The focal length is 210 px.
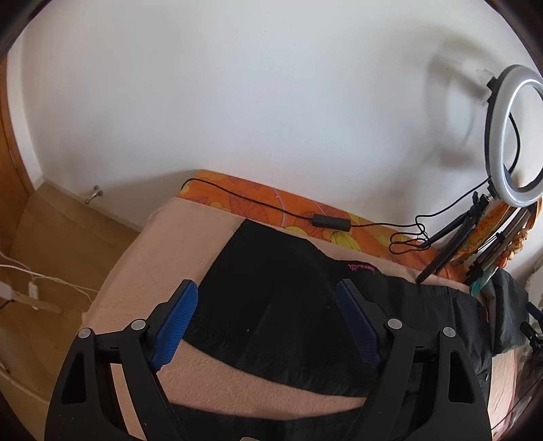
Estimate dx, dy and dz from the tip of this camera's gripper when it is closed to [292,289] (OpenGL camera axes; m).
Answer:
(0.028, -0.038, -0.101)

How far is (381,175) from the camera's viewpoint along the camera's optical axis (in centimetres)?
30.2

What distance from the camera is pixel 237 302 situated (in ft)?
0.72

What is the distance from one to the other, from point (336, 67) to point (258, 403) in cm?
40.0

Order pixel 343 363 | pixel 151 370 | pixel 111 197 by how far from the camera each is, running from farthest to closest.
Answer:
pixel 111 197 > pixel 343 363 > pixel 151 370

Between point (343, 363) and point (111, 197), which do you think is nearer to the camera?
point (343, 363)

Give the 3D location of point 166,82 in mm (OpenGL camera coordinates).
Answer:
(-169, 240, -259)

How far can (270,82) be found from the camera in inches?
9.54

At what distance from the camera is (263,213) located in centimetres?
33.2

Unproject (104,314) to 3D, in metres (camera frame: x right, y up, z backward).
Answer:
(-0.192, -0.105, -0.172)

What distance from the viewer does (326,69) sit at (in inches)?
8.22

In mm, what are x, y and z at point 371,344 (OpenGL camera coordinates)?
(39, -45, -63)

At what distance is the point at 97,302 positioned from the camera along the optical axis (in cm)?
17.9

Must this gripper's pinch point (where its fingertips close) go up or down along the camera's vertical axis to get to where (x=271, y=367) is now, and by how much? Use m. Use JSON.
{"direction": "down", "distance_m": 0.111}

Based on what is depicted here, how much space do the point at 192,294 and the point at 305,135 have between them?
0.910 ft

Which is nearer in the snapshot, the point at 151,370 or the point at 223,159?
the point at 151,370

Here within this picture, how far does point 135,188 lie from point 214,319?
452 millimetres

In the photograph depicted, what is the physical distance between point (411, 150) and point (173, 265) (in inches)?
14.90

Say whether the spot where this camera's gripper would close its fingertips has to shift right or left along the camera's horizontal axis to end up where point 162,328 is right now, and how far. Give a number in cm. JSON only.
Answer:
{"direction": "left", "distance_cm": 4.1}

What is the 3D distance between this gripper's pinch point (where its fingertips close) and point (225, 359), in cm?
12.0

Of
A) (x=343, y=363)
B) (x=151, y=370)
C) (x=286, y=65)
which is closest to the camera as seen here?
(x=151, y=370)

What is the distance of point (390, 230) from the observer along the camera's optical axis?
36.9cm

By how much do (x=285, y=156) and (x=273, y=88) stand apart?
11.6 centimetres

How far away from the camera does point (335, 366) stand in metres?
0.18

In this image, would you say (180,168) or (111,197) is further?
(111,197)

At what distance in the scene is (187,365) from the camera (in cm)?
16.6

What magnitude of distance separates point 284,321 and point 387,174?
27.4 cm
